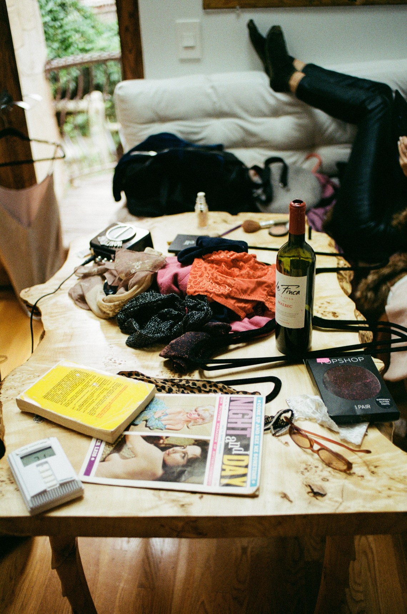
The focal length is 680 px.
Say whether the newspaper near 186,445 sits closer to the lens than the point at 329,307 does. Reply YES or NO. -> YES.
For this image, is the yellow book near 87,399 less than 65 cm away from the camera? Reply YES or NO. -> NO.
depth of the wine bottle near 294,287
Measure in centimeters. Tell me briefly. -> I'd estimate 117.0 cm.
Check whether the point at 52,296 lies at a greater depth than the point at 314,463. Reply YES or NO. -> YES.
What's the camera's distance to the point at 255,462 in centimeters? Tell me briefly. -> The depth is 104.1 cm.
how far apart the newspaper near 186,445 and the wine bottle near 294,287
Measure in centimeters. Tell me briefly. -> 32.9 cm
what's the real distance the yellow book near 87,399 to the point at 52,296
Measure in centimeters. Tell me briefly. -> It's about 46.5 cm.
